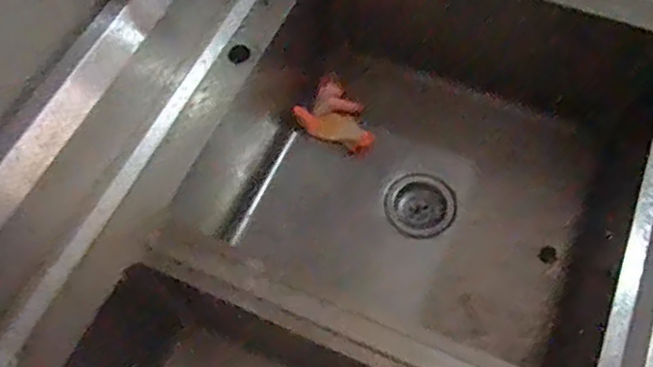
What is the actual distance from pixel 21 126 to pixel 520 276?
0.668 metres

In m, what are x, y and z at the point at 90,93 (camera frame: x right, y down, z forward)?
(-0.251, -0.095, 0.639)

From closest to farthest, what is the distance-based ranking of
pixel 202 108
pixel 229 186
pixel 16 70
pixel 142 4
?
pixel 16 70 → pixel 142 4 → pixel 202 108 → pixel 229 186

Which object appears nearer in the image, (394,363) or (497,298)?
(394,363)

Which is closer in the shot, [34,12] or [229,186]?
[34,12]

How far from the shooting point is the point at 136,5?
0.669 metres

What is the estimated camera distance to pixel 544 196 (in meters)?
0.888

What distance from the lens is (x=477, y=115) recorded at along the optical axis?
939mm

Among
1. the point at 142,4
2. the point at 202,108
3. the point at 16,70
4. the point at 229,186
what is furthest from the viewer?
the point at 229,186

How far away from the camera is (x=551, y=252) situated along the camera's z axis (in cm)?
88.3

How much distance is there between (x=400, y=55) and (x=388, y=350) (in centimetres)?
54.5

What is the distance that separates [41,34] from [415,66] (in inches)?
22.66

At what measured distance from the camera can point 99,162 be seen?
665mm

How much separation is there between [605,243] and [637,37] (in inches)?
10.84

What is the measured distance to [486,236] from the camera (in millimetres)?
894

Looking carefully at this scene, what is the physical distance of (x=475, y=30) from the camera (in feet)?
2.899

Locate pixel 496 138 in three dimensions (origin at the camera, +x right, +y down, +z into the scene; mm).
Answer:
(260, -69, 925)

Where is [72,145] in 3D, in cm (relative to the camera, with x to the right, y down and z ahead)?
(-26.8, -4.0, 63.6)

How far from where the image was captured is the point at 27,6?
0.570 m

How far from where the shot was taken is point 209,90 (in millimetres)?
776

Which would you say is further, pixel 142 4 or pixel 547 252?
pixel 547 252

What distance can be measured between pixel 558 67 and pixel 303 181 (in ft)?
1.337

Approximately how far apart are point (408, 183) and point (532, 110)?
213mm
